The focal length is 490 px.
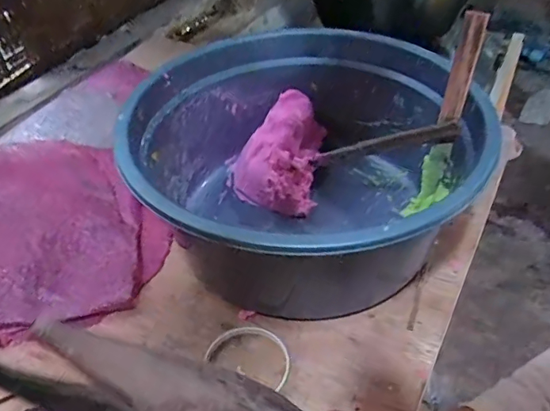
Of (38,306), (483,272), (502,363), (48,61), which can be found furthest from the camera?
(483,272)

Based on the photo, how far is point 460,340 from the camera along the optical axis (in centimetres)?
152.1

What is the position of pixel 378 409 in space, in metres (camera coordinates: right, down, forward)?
(0.102, 0.200, 0.478)

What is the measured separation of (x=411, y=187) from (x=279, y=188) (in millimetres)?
197

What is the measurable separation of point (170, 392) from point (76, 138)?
24.54 inches

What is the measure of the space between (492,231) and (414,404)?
4.818 ft

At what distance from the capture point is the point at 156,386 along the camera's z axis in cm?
26.4

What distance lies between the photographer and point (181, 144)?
26.37 inches

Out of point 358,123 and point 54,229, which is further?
point 358,123

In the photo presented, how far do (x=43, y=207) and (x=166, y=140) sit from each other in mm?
195

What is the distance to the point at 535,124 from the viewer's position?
7.156 ft

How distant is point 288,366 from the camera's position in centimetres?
50.9

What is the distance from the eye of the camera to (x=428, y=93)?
63.1 centimetres

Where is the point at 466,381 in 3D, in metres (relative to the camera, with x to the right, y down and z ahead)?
(0.567, 0.521, 1.433)

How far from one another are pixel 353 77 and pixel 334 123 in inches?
3.19

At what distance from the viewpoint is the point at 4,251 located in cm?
60.5

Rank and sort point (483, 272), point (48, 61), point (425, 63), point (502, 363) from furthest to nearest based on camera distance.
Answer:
point (483, 272), point (502, 363), point (48, 61), point (425, 63)

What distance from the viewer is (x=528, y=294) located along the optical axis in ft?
5.347

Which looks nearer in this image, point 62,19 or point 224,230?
point 224,230

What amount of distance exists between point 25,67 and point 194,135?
50.0 centimetres

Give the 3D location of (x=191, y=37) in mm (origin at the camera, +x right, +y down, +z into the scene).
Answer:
(-237, -477, 1413)

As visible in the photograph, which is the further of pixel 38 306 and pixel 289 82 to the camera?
pixel 289 82

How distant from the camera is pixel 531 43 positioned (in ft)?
7.166
